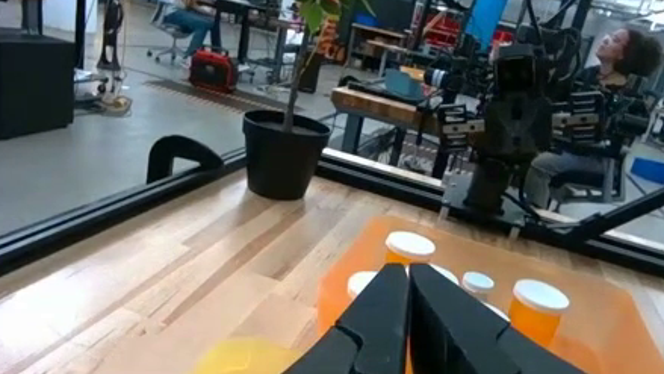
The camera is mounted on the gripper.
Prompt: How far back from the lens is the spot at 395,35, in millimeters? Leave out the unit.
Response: 4779

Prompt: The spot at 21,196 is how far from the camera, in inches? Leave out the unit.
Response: 98.9

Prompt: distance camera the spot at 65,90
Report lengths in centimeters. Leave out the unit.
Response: 352.2

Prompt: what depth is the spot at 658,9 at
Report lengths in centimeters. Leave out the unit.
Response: 418.0

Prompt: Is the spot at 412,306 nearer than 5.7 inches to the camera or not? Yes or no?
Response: yes

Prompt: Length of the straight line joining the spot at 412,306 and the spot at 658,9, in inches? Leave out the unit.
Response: 207.5

